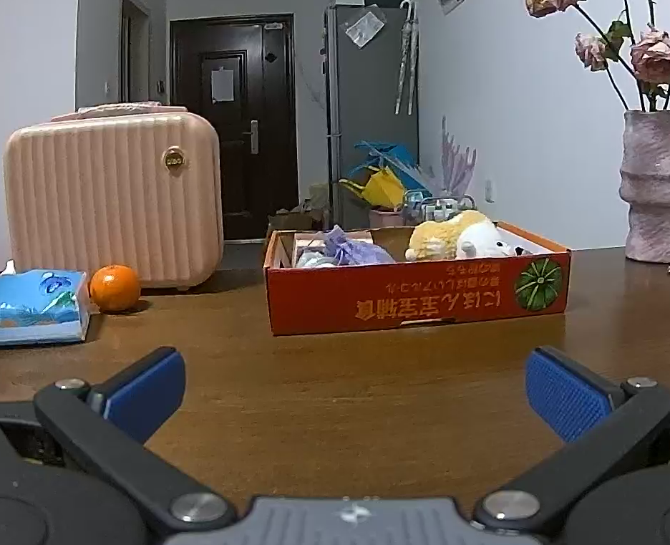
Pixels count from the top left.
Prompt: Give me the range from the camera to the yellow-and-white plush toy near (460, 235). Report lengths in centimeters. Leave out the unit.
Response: 59.6

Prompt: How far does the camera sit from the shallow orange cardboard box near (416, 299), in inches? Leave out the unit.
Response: 21.4

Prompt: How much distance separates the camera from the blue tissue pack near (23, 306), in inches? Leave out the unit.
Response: 19.3

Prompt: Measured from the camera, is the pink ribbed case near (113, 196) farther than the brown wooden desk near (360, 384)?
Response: yep

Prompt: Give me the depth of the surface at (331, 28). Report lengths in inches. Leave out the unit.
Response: 120.3

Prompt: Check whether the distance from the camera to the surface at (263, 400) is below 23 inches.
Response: yep

